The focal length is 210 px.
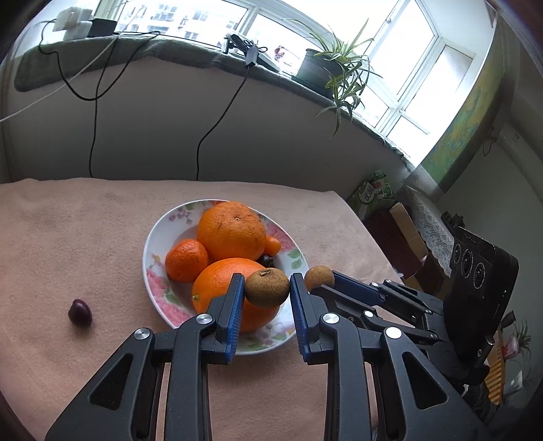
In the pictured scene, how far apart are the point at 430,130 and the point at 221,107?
6.360 ft

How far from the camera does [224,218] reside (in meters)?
0.19

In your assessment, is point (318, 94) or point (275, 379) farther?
point (318, 94)

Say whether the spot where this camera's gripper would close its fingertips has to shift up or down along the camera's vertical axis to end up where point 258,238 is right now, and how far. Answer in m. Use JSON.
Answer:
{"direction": "up", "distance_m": 0.022}

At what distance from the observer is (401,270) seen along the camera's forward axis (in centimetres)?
72.5

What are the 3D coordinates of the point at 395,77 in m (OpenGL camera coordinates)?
(1.133, 1.311, -1.234)

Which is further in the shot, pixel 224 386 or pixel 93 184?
pixel 93 184

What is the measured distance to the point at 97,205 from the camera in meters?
0.19

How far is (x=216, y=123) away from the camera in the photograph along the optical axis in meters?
0.37

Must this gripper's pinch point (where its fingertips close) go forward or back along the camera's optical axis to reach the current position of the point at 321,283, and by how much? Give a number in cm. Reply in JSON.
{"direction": "forward", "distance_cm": 2.7}

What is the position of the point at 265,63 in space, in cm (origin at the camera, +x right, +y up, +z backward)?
(-0.5, 51.7, -51.7)

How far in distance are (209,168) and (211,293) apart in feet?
1.20

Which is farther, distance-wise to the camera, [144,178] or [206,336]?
[144,178]

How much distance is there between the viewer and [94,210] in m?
0.19

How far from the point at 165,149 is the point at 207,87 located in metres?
0.15

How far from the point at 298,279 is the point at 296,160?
1.635ft

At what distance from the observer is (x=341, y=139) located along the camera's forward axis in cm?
56.7

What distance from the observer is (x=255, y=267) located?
0.540 feet

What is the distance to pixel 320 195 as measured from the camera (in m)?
0.46

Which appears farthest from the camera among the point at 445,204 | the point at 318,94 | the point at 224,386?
the point at 445,204

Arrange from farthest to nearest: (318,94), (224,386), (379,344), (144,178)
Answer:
1. (318,94)
2. (144,178)
3. (224,386)
4. (379,344)

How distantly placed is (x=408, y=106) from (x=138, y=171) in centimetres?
223.2

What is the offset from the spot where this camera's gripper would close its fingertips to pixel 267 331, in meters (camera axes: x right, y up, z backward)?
(0.000, -0.061, -0.042)

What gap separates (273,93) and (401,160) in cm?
76.6

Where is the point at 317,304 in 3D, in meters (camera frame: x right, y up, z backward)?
(0.023, -0.036, -0.089)

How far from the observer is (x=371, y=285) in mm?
169

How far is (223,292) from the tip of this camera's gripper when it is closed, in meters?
0.03
